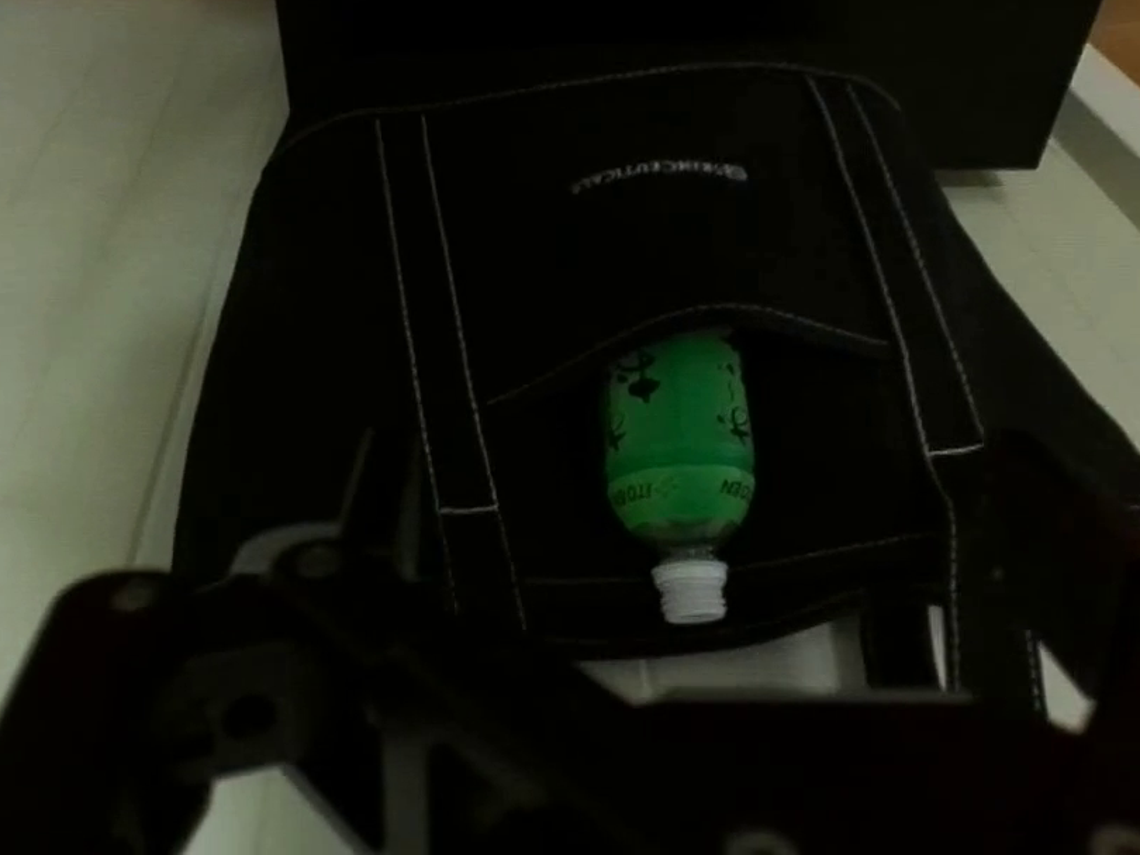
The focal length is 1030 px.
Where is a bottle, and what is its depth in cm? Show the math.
Pixel: (680, 440)
Edges: (676, 335), (683, 625)
Size in the image = √((683 - 676)² + (625 - 335)²) = 290 px
Physical size ≈ 12.3 cm
Depth = focal length · physical size / size in the image = 1030 · 12.3 / 290 = 43.7 cm
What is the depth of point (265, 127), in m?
0.87
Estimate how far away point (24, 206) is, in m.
0.78
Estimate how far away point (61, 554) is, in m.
0.53
